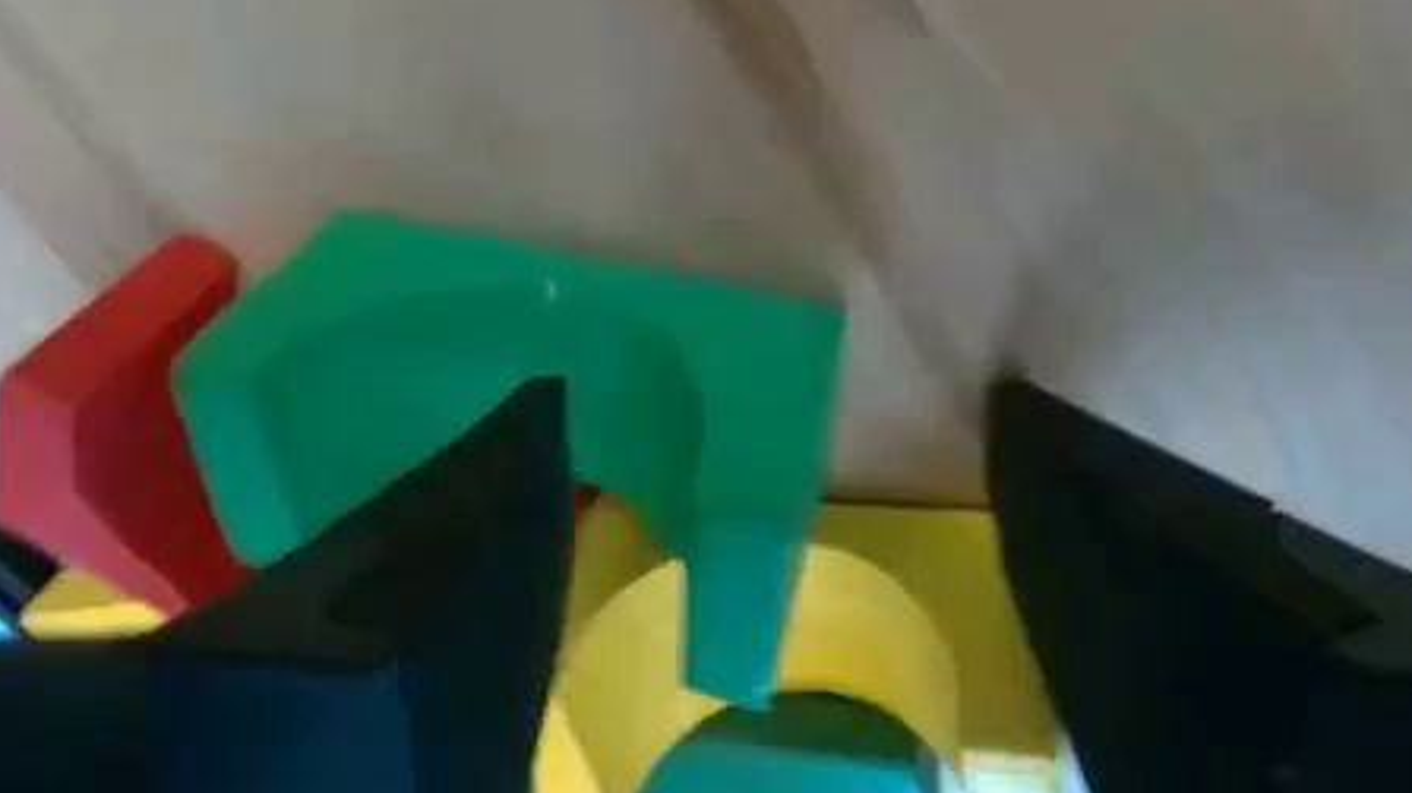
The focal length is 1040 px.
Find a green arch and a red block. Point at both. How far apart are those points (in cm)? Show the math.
Green arch: at (418, 333), depth: about 10.9 cm
Red block: at (118, 443), depth: about 11.4 cm
Offset across the image: about 3.7 cm
Depth offset = 11.4 - 10.9 = 0.5 cm
Total distance = sqrt(offset across the image^2 + depth offset^2) = sqrt(3.7^2 + 0.5^2) = 3.7 cm
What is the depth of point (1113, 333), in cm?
10.0
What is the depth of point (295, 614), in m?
0.060
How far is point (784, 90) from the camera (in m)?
0.096
